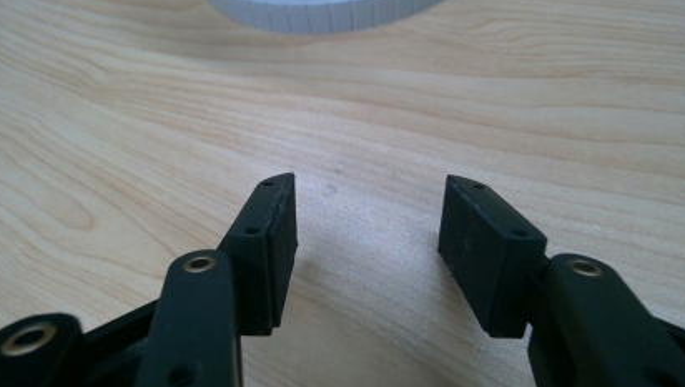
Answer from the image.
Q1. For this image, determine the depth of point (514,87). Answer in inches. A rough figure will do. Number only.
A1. 6

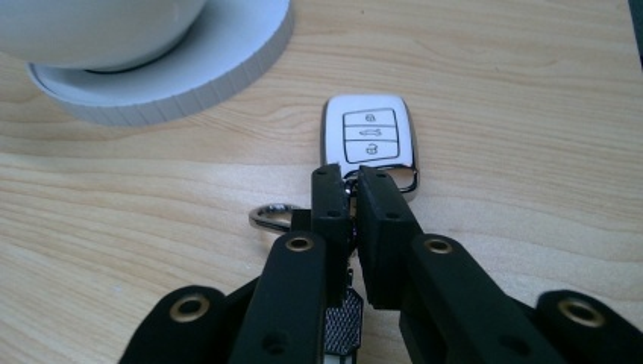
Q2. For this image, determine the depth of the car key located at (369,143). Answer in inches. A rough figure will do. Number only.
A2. 6

